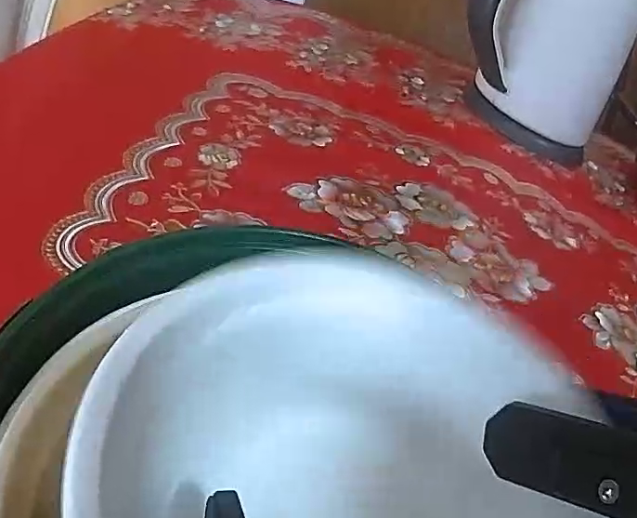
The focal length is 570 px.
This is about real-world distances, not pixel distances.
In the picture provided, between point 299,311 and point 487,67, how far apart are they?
43.1 centimetres

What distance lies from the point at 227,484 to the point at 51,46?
44.1 centimetres

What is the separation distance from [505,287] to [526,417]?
217 mm

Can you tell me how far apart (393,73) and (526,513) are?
1.613ft

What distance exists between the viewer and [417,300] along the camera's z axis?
14.7 centimetres

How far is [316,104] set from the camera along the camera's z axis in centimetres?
44.3

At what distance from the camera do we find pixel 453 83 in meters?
0.59

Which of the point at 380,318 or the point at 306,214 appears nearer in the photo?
the point at 380,318

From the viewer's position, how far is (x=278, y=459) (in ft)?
0.43

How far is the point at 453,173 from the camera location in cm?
42.2

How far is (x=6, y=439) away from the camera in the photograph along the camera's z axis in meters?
0.10

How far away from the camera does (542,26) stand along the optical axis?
18.19 inches

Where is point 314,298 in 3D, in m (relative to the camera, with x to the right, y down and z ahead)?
(-0.001, 0.010, 0.139)

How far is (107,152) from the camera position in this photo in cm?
32.5

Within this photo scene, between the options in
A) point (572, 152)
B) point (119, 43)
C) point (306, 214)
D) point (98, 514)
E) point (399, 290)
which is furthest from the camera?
point (572, 152)

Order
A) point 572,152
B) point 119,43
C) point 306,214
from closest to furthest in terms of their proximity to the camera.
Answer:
1. point 306,214
2. point 119,43
3. point 572,152

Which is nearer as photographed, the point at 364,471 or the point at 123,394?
the point at 123,394

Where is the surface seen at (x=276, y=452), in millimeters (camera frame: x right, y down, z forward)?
(-9, 46, 133)

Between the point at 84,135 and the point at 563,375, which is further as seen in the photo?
the point at 84,135

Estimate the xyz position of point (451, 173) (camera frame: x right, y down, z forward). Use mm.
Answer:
(102, -65, 421)

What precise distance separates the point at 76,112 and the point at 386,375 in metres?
0.30

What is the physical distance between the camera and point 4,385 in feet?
0.36

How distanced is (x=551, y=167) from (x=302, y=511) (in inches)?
18.17
